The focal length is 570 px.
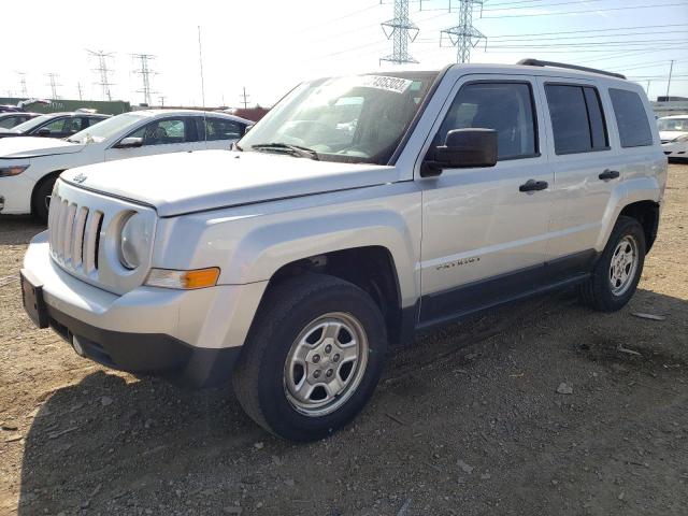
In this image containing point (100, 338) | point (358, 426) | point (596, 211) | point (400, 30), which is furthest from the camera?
point (400, 30)

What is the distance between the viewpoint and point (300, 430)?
291 centimetres

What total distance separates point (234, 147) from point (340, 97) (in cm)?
86

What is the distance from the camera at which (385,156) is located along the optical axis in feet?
10.4

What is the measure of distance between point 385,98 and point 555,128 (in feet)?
4.56

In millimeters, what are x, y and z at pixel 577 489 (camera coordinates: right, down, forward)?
(1111, 1101, 2689)

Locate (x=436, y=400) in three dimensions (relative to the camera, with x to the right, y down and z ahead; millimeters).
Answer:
(571, 875, 3477)

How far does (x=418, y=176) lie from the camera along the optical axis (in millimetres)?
3146

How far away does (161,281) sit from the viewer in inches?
95.0

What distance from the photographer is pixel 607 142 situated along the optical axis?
4531 mm

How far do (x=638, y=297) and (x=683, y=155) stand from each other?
17.0 m

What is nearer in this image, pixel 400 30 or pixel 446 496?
pixel 446 496

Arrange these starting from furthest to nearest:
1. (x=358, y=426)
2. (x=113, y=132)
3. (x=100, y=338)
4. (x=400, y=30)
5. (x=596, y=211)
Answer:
1. (x=400, y=30)
2. (x=113, y=132)
3. (x=596, y=211)
4. (x=358, y=426)
5. (x=100, y=338)

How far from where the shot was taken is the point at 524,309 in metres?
5.13

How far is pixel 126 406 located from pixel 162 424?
12.3 inches

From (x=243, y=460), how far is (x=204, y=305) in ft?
3.03

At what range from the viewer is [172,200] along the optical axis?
244cm

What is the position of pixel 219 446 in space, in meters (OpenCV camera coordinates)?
(-0.65, 0.99, 2.97)

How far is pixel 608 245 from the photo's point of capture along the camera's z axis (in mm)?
4801

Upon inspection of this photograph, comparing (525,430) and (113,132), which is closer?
(525,430)

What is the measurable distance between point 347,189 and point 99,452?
1.85 meters

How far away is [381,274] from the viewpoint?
321 centimetres

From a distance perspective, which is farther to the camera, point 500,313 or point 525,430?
point 500,313
